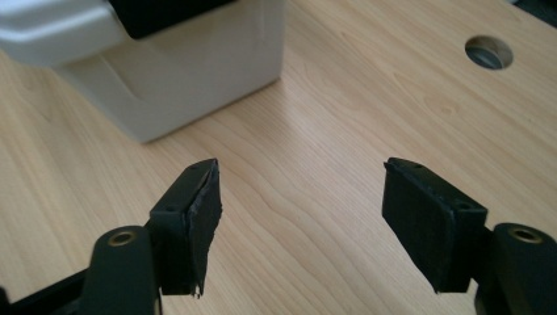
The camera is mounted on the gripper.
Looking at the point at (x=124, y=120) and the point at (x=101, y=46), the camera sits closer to the point at (x=101, y=46).
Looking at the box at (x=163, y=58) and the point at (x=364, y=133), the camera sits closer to the box at (x=163, y=58).
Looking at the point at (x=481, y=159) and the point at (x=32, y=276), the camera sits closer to the point at (x=32, y=276).
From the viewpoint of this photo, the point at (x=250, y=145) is 10.1 in away.
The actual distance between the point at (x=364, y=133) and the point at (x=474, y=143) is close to 3.8 in.
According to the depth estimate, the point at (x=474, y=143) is 9.9 in from the camera.
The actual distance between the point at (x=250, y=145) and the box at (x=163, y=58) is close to 4.0 in.
